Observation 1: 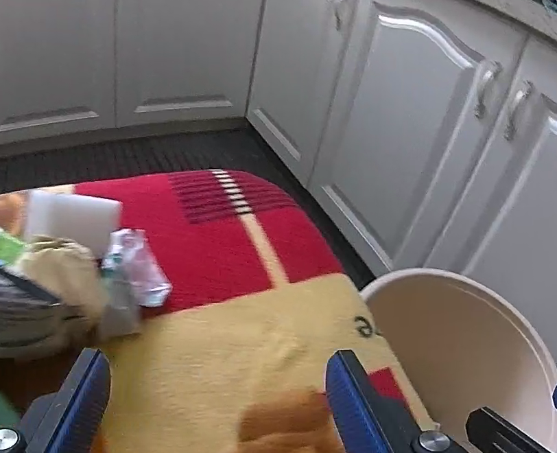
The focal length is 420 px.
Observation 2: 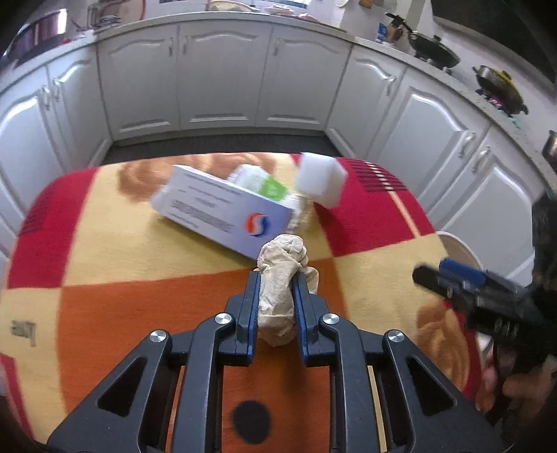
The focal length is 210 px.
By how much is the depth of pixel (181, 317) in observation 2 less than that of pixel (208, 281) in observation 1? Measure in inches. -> 5.7 in
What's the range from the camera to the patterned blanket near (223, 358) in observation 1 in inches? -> 9.1 in
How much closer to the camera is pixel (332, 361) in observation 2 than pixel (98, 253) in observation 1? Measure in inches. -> 6.5 in
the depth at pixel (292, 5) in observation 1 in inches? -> 42.3 in
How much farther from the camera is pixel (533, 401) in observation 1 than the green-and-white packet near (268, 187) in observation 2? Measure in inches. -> 7.0 in
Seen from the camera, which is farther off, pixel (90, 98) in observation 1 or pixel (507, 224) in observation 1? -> pixel (90, 98) in observation 1
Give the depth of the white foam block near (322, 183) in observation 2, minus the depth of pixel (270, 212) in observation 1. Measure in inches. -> -7.1 in
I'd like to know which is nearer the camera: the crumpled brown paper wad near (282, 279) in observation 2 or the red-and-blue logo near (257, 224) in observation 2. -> the crumpled brown paper wad
